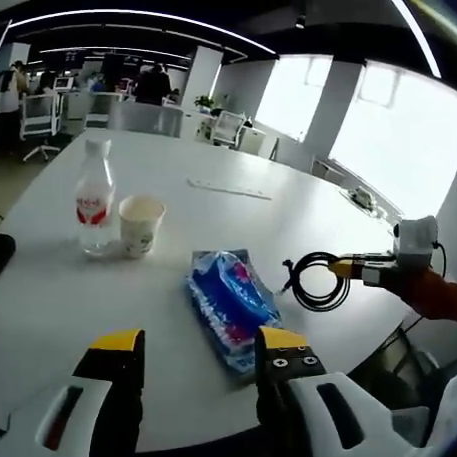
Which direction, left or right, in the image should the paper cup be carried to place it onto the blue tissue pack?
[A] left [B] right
B
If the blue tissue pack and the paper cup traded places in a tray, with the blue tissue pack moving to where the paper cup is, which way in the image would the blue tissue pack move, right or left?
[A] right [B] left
B
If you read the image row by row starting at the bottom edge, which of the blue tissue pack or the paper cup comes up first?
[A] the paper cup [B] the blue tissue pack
B
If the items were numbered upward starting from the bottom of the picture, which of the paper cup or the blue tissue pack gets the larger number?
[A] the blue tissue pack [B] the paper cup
B
